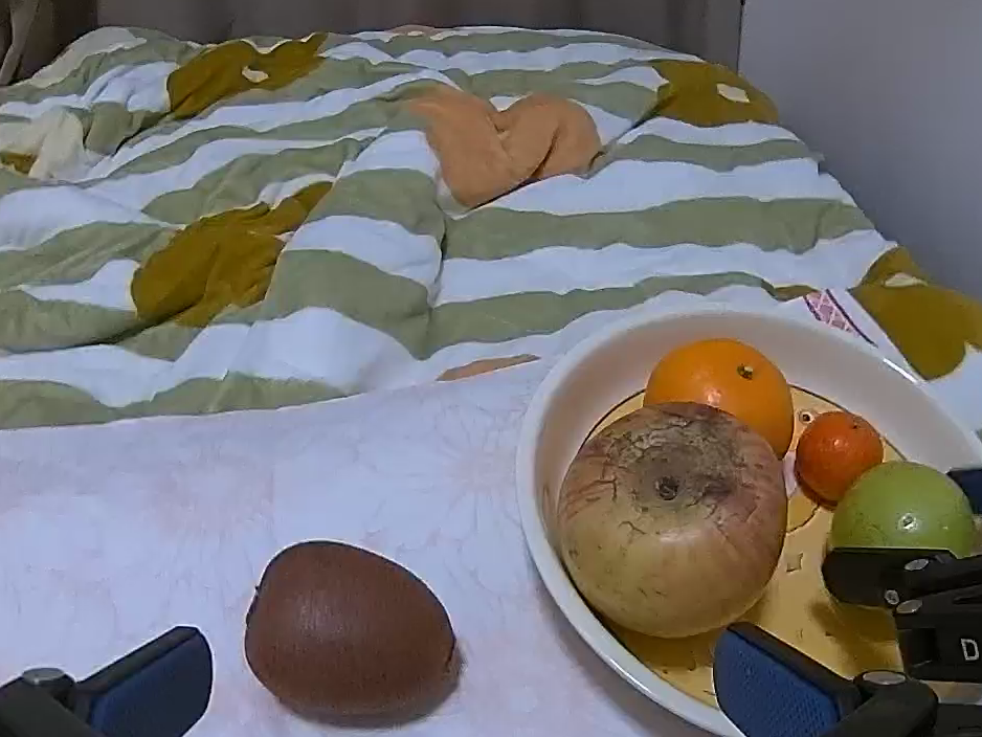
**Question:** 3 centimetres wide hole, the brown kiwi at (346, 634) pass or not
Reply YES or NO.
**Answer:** NO

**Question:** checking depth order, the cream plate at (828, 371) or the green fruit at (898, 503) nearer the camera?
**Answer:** Looks like the green fruit.

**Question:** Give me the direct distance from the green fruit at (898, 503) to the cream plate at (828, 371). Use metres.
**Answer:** Roughly 0.113 metres.

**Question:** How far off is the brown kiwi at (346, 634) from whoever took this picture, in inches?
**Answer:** 8.8 inches or so.

